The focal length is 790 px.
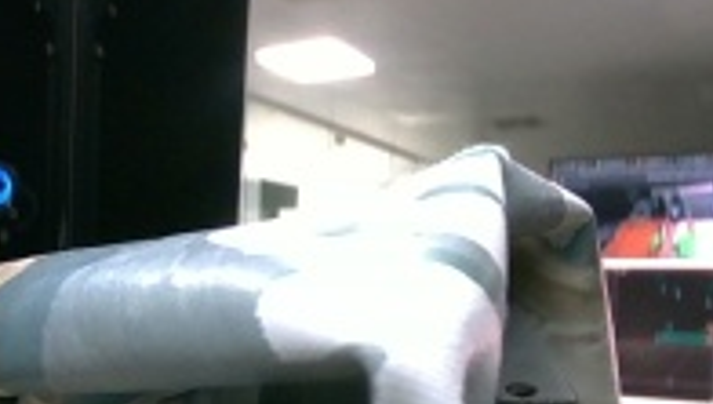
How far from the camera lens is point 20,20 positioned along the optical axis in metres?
1.502

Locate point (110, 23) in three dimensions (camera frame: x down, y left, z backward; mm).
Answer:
(-349, 485, -1583)

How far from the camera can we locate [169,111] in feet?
5.134

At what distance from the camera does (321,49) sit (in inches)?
184.13

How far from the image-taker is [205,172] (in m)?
1.552

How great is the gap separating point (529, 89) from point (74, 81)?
157.81 inches

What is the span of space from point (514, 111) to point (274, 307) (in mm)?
5563

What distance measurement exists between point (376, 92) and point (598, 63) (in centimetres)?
140.2

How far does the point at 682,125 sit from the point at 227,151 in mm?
4705

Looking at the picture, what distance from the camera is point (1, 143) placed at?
145.2 cm

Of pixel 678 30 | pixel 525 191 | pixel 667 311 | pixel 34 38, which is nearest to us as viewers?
pixel 525 191

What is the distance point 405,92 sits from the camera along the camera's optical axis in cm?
529.2

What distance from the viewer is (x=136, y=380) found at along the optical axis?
80 millimetres

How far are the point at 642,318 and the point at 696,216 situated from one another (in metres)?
3.136

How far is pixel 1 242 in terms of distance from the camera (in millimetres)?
1419

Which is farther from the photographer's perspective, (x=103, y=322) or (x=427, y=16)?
(x=427, y=16)

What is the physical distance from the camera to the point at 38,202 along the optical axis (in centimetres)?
149.2

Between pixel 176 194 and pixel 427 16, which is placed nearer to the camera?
pixel 176 194

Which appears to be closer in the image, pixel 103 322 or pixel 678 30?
pixel 103 322

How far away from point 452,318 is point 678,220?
5.047 meters

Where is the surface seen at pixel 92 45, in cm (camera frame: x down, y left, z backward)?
(-30.0, 51.0, -154.6)

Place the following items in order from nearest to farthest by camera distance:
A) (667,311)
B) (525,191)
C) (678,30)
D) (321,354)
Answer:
(321,354) → (525,191) → (667,311) → (678,30)

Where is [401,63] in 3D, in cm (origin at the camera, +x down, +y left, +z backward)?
(-82.9, -27.1, -493.3)
